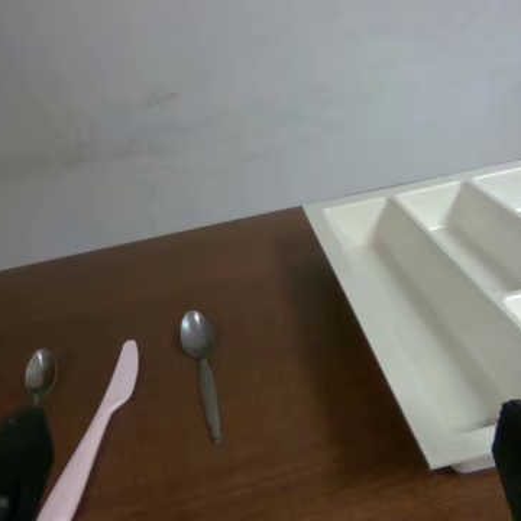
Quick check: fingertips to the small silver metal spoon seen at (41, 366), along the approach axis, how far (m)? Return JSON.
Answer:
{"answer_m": 0.248}
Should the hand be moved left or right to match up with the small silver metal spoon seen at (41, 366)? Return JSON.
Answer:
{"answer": "left"}
